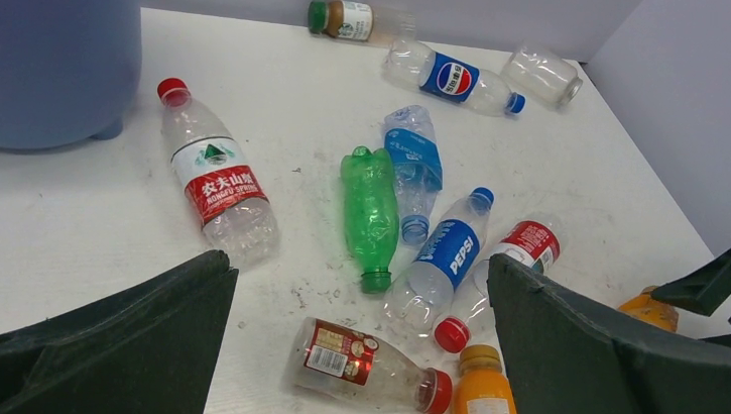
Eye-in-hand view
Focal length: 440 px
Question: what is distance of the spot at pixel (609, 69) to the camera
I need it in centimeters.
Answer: 89.7 cm

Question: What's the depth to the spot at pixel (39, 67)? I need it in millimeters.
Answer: 352 mm

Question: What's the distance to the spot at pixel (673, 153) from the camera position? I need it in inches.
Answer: 31.0 in

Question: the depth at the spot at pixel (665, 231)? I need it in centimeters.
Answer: 68.2 cm

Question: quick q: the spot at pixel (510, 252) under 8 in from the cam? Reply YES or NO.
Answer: NO

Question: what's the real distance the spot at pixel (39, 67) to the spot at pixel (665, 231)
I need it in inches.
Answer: 32.5 in

